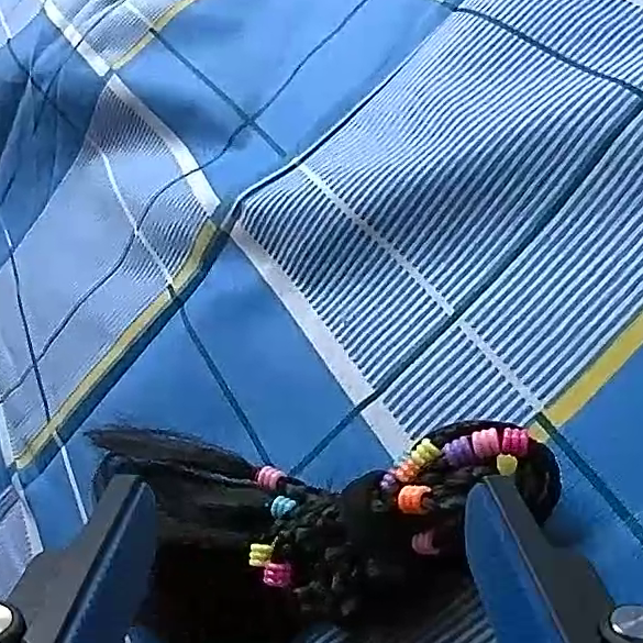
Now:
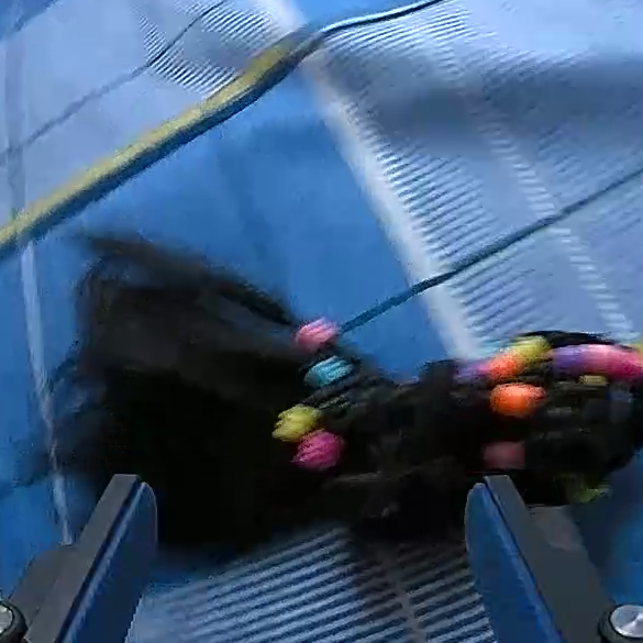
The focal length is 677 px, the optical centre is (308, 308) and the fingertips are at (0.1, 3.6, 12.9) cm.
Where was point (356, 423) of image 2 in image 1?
[302, 544]
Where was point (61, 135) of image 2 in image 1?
[67, 339]
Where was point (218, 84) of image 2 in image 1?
[176, 266]
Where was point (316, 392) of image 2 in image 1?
[274, 525]
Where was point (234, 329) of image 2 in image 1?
[209, 487]
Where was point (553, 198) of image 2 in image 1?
[454, 295]
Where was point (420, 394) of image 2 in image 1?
[343, 510]
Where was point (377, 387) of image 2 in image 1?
[314, 511]
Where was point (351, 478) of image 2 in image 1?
[309, 589]
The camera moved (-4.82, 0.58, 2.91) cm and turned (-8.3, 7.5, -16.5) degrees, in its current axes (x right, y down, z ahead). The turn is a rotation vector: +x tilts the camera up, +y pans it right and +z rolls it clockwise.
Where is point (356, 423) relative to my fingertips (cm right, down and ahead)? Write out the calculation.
Match in image 1: (302, 544)
Lens distortion: small
Without the rotation = (302, 544) rotated by (8.3, -7.5, 16.5) degrees = (164, 419)
Shift in x = 164 - 356 = -192 px
Pixels from centre = 164 - 308 = -144 px
Depth = (focal length * move right - pixels from centre * move ahead) / shift = (677 * (-4.82) - (-144) * 2.91) / (-192) = (-3263.14 - (-419.04)) / (-192) = -2844.1 / (-192) = 14.8 cm
Right of the camera = (x - centre x) * depth / focal length = (356 - 308) * 14.8 / 677 = 1.0 cm
Down from the camera = (y - centre y) * depth / focal length = (423 - 308) * 14.8 / 677 = 2.5 cm
Offset = (right, down, depth) - fingertips = (1.0, 2.5, 14.8) - (0.1, 3.6, 12.9) = (0.9, -1.1, 1.9) cm
Between the fingers? no
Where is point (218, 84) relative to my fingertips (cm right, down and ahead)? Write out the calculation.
Match in image 1: (176, 266)
Lens distortion: small
Without the rotation = (176, 266) rotated by (8.3, -7.5, 16.5) degrees = (111, 113)
Shift in x = 111 - 218 = -107 px
Pixels from centre = 111 - 308 = -197 px
Depth = (focal length * move right - pixels from centre * move ahead) / shift = (677 * (-4.82) - (-197) * 2.91) / (-107) = (-3263.14 - (-573.27)) / (-107) = -2689.87 / (-107) = 25.1 cm
Right of the camera ≈ -3.5 cm
Down from the camera ≈ -8.7 cm
Offset = (right, down, depth) - fingertips = (-3.5, -8.7, 25.1) - (0.1, 3.6, 12.9) = (-3.6, -12.3, 12.2) cm
Between the fingers? no
